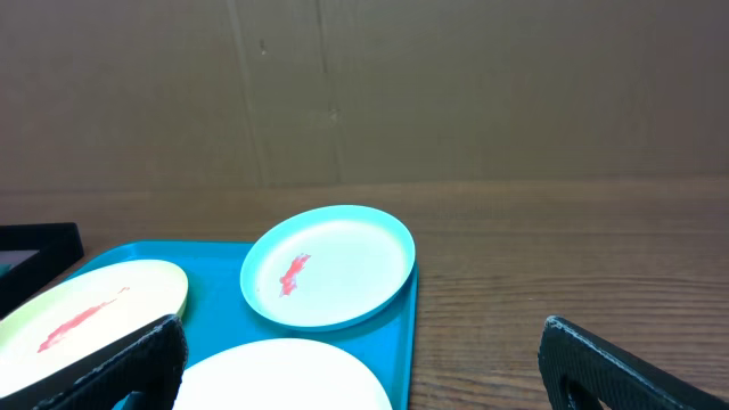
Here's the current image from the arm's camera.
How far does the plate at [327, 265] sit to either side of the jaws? 1.5 inches to the left
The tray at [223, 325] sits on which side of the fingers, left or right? Left
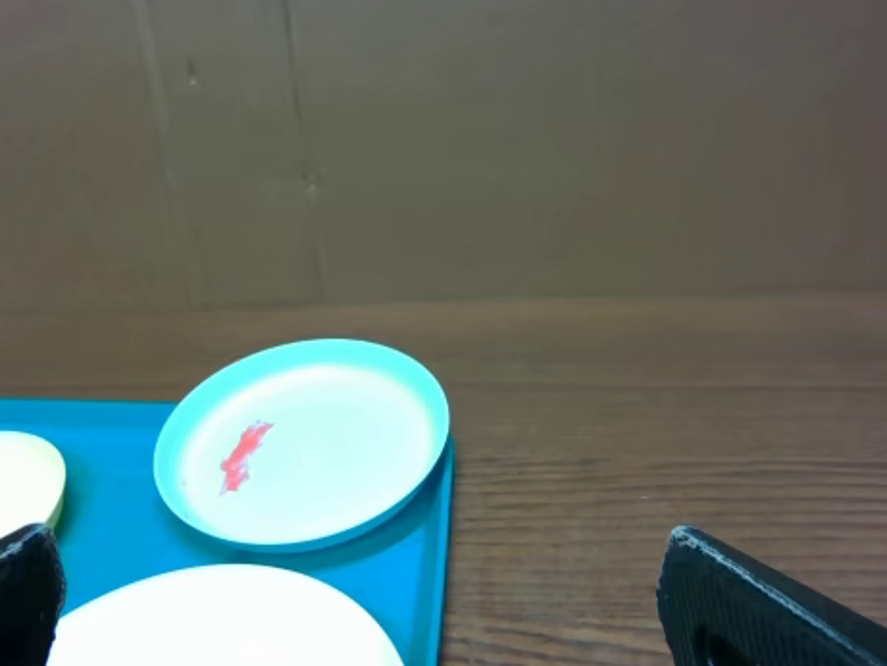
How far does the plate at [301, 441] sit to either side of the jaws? 1.5 inches to the left
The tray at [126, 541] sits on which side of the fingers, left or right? Left
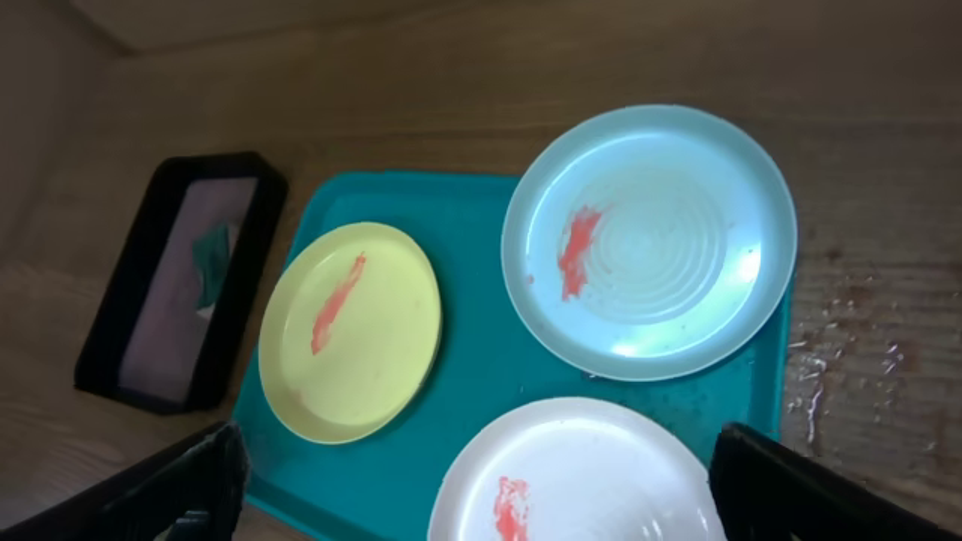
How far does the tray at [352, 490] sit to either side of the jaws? 3.8 inches to the left
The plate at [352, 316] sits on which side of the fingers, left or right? Left
